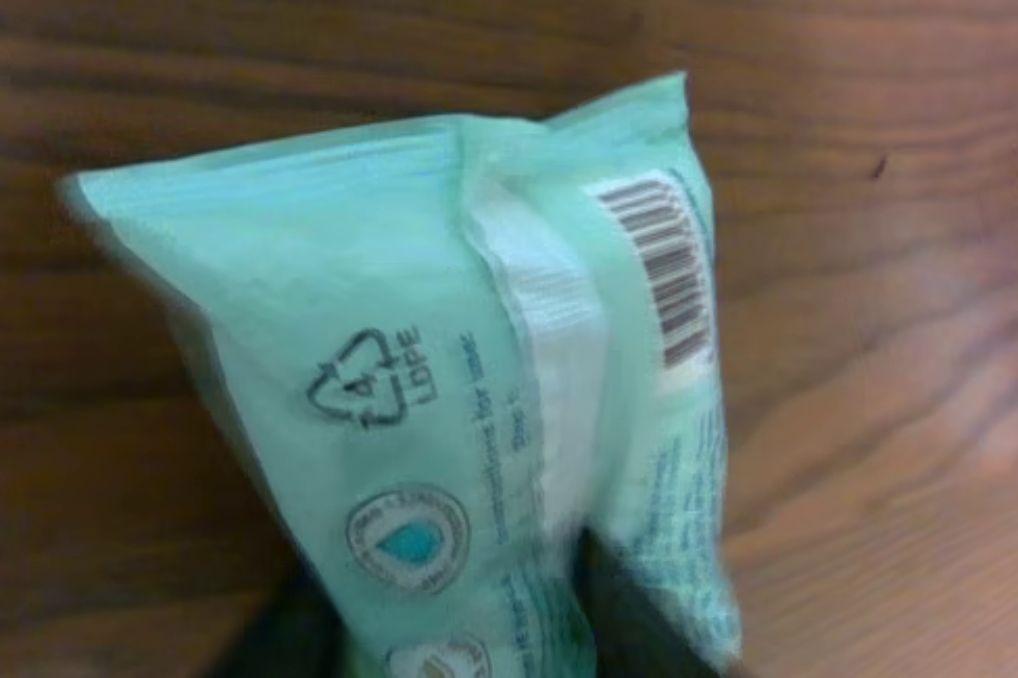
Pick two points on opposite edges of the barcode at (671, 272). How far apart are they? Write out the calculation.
Actual size ≈ 2.6 cm
Endpoints: (633, 181), (708, 358)
Apparent size = √((708 - 633)² + (358 - 181)²) = 192 px
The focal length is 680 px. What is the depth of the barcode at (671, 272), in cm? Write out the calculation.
Depth = focal length · actual size / apparent size = 680 · 2.6 / 192 = 9.2 cm
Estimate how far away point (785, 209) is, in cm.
13.6
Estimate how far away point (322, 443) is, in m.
0.070
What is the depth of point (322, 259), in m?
0.071
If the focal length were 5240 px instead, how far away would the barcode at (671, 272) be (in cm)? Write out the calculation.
Depth = focal length · actual size / apparent size = 5240 · 2.6 / 192 = 71.0 cm
